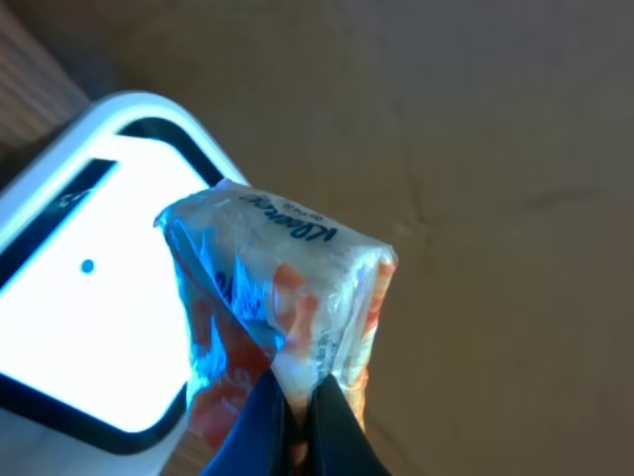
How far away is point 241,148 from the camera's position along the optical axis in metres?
0.229

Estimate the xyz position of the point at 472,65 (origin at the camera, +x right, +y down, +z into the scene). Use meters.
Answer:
(0.061, -0.068, 0.169)

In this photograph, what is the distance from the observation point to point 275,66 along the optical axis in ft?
0.624

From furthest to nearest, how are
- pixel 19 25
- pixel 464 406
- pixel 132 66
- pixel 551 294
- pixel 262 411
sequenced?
1. pixel 464 406
2. pixel 551 294
3. pixel 132 66
4. pixel 19 25
5. pixel 262 411

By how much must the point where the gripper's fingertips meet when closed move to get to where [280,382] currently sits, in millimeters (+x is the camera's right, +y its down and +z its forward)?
(-4, -6, -11)

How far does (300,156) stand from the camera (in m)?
0.223

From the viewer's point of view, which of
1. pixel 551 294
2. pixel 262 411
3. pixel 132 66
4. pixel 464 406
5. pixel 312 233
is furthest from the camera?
pixel 464 406

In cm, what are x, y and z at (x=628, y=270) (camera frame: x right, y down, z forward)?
(15.8, 1.6, 22.1)

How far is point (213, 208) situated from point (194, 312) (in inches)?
0.98

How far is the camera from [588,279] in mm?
232

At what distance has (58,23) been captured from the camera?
188 millimetres

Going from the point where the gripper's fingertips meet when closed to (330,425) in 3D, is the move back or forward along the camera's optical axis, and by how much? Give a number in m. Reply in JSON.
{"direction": "back", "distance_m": 0.026}

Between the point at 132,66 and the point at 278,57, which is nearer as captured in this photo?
the point at 278,57

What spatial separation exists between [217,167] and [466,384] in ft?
0.941

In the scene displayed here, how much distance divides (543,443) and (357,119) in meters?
0.342

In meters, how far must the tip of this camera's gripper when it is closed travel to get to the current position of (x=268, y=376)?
0.012

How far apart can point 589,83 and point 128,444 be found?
19.7cm

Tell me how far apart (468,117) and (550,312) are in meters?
0.141

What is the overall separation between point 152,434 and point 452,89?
0.543ft

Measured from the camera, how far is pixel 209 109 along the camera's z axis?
0.215 meters

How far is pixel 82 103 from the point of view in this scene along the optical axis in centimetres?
19.1

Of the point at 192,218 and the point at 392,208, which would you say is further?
the point at 392,208

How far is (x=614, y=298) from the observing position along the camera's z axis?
236mm

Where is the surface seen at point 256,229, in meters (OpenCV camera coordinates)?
(-0.013, -0.002, 0.093)

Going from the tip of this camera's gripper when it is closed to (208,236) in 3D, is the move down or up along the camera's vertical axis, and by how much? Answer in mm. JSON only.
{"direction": "up", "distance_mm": 35}

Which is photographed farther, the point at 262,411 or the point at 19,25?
the point at 19,25

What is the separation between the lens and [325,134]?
0.209 m
